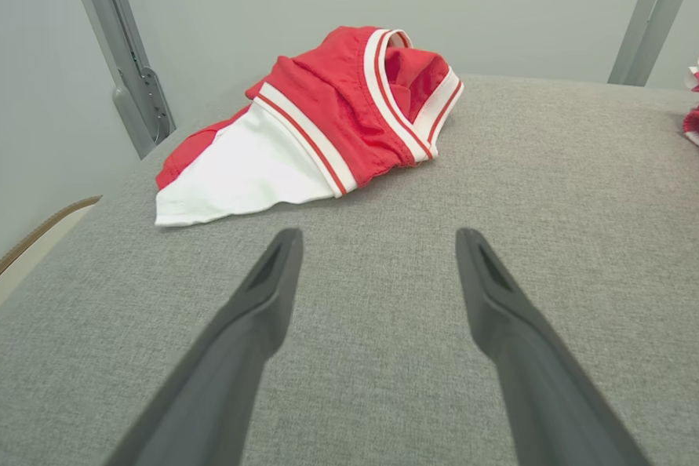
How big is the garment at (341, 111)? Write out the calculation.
True span ≈ 24.6 cm
Opposite edges: (159, 187), (448, 67)
Span in pixels = sqrt((448 - 159)^2 + (187 - 67)^2) = 313 px
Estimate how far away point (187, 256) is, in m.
0.241
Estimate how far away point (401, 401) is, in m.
0.181
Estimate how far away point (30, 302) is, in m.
0.230
